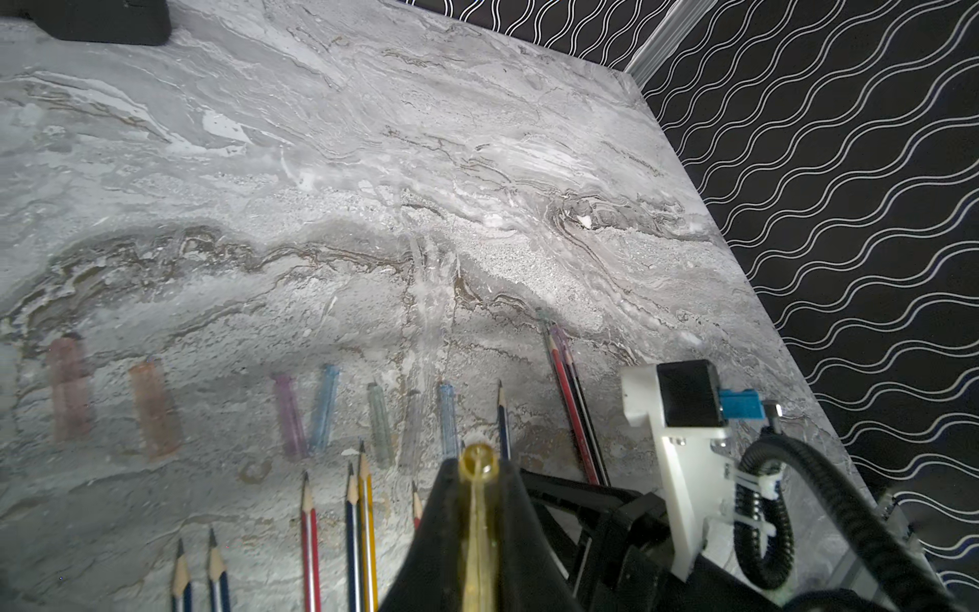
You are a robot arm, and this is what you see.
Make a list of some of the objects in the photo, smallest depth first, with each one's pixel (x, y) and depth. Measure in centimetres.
red pencil: [309, 532]; 18.0 cm
black pencil: [355, 585]; 18.1 cm
yellow pencil: [368, 556]; 18.8 cm
purple translucent stick: [293, 439]; 19.5 cm
blue translucent stick: [321, 416]; 20.7 cm
green translucent stick: [383, 449]; 21.4 cm
blue translucent stick: [446, 400]; 24.0 cm

